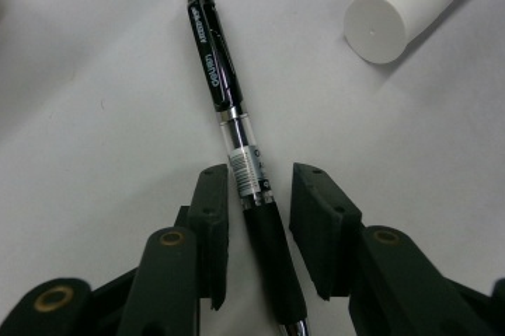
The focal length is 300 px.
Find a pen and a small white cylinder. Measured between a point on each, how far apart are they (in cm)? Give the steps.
Pen: at (261, 213), depth ≈ 10.0 cm
Small white cylinder: at (385, 23), depth ≈ 10.7 cm
Offset in the image plane ≈ 8.0 cm
Depth offset = 10.7 − 10.0 = 0.7 cm
Straight-line distance = √(offset in the image plane² + depth offset²) = √(8.0² + 0.7²) = 8.0 cm
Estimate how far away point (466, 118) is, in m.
0.122
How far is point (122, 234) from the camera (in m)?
0.106
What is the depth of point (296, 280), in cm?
10.0
